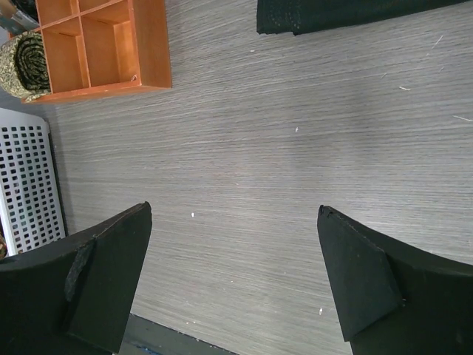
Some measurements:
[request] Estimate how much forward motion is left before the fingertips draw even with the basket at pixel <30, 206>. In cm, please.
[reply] 17.2
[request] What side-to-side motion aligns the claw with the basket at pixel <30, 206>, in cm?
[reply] 32.7 left
